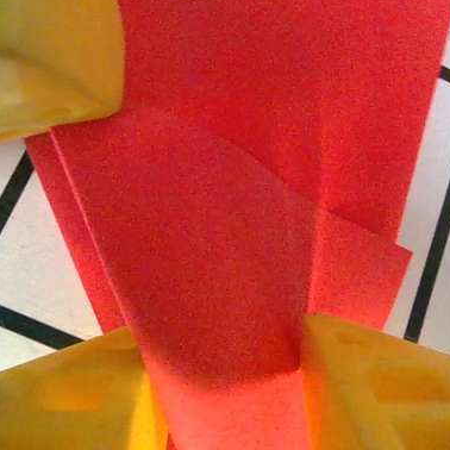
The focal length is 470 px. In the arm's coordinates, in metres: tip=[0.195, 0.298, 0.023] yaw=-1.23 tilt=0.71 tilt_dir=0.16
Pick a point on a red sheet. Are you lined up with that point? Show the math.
Red sheet: at (232, 206)
Going straight down, the gripper lands at: (236, 342)
Offset right in the picture ≈ -0.001 m
Offset up in the picture ≈ 0.027 m
Picture right, in the arm's axes = (cos(yaw), sin(yaw)) = (cos(-1.23), sin(-1.23)) = (0.334, -0.942)
Picture up, in the arm's axes = (-sin(yaw), cos(yaw)) = (0.942, 0.334)
Move = offset right × picture right + offset up × picture up = -0.001 × (0.334, -0.942) + 0.027 × (0.942, 0.334) = (0.025, 0.010) m
New position = tip + move = (0.195, 0.298) + (0.025, 0.010) = (0.220, 0.308) m
Distance to move = √(0.025² + 0.010²) = 0.027 m
Lined up (within 0.02 m)? 0.027 ≥ 0.02, so no
